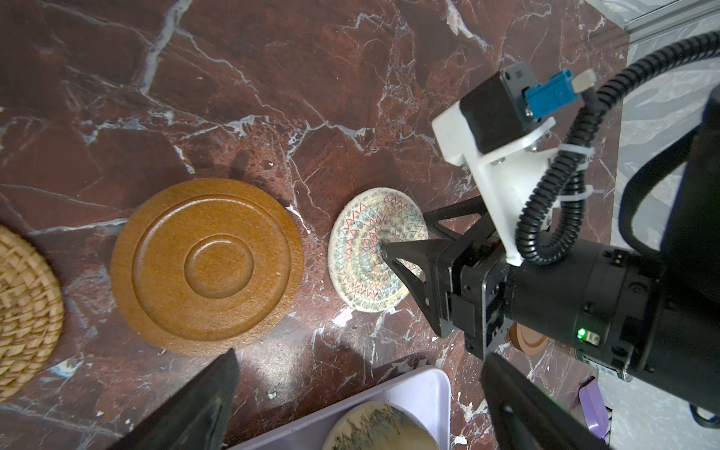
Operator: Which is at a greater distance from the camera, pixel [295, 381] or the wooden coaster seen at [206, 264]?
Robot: pixel [295, 381]
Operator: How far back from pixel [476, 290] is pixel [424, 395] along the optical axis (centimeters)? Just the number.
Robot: 13.8
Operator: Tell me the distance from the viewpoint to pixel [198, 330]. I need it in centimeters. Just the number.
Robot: 16.4
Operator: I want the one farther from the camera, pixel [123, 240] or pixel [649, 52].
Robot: pixel [649, 52]
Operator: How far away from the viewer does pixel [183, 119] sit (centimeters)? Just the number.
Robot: 15.9
